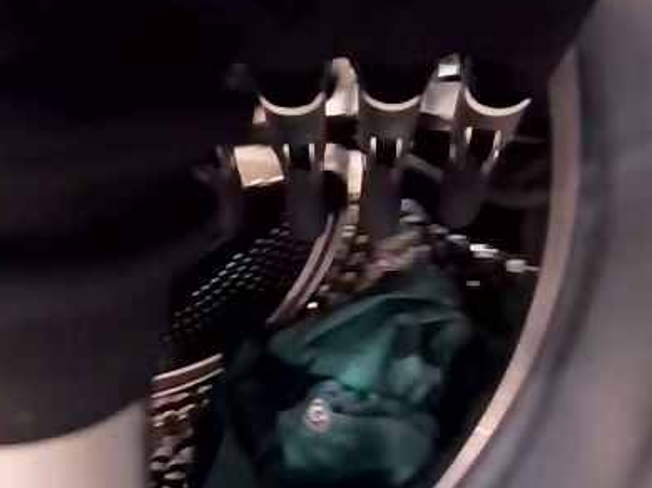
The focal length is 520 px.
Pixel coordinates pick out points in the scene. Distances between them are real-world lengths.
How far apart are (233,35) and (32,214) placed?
2.9 centimetres

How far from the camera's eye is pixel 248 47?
6.7 cm

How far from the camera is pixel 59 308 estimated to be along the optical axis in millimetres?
70

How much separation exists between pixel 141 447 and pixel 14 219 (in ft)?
0.19

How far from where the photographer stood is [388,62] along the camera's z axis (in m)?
0.08

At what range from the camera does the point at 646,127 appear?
0.593 feet

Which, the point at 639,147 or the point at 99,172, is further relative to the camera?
the point at 639,147

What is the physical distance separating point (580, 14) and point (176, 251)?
70 mm

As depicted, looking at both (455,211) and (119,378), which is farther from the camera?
(455,211)

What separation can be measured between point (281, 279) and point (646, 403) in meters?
0.45

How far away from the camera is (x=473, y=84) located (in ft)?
0.38

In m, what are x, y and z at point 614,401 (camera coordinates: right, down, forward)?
(0.104, 0.056, 0.174)

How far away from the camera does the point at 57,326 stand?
7.2 cm

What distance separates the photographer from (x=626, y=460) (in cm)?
16.2

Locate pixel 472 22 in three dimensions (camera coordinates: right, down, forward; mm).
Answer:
(21, -30, 77)

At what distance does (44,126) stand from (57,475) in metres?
0.06

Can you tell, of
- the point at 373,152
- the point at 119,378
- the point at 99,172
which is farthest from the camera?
the point at 373,152

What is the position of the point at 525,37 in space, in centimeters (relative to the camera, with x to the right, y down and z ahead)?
(3.0, -3.1, 8.3)

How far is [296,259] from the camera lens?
1.929 ft

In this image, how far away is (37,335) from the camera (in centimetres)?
7.1

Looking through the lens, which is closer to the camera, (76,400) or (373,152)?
(76,400)

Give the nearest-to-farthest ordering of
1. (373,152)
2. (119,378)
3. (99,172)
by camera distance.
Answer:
(99,172) < (119,378) < (373,152)

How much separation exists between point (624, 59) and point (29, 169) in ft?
0.61
